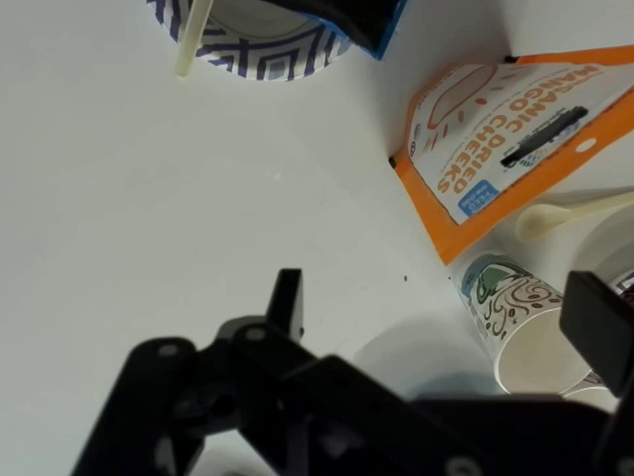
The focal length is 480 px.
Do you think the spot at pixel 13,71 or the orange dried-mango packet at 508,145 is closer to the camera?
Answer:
The orange dried-mango packet at 508,145
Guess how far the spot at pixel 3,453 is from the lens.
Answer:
48.0cm
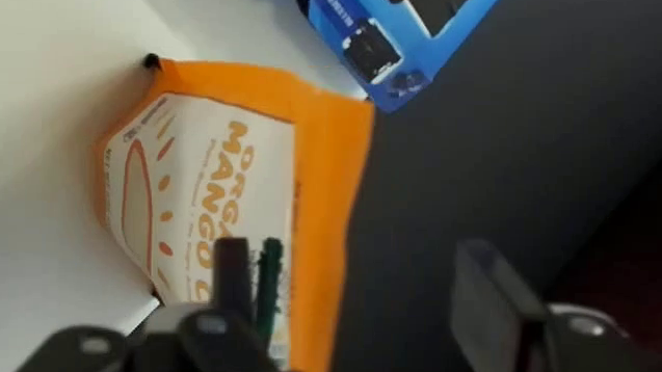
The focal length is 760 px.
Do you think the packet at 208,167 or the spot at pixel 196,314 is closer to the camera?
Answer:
The spot at pixel 196,314
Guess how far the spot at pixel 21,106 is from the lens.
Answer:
33.3cm
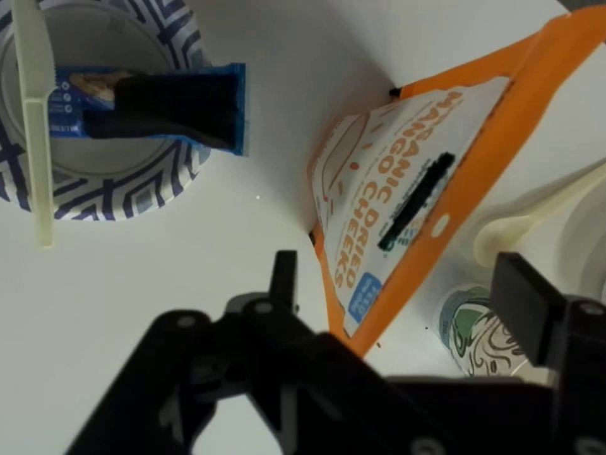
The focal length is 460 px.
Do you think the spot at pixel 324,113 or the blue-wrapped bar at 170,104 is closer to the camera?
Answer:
The blue-wrapped bar at 170,104
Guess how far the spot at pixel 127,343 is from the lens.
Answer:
35.4cm
